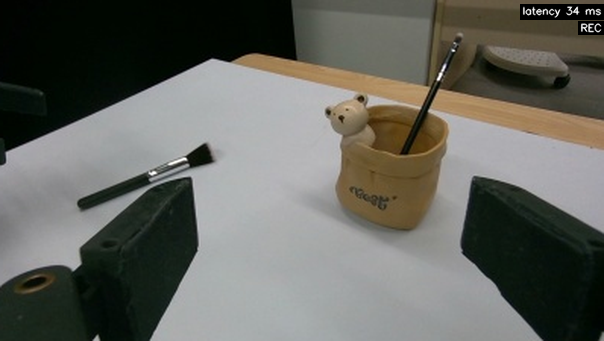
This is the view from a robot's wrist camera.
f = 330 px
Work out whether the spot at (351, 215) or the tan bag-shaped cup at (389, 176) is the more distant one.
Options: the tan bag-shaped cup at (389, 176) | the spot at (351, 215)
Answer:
the spot at (351, 215)
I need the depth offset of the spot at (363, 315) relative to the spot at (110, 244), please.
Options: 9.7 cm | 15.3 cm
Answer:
15.3 cm
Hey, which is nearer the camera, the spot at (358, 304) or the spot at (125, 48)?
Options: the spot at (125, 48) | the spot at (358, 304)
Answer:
the spot at (358, 304)
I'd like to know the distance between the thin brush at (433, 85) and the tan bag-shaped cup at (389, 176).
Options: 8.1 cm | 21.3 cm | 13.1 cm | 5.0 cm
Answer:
8.1 cm
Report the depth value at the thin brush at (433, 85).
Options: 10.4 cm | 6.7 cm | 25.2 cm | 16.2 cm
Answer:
25.2 cm
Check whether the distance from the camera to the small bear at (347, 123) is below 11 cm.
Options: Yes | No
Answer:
No
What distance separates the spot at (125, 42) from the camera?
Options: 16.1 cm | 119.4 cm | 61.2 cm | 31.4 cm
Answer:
119.4 cm
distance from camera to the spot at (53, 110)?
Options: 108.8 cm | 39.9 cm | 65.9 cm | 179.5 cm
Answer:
108.8 cm
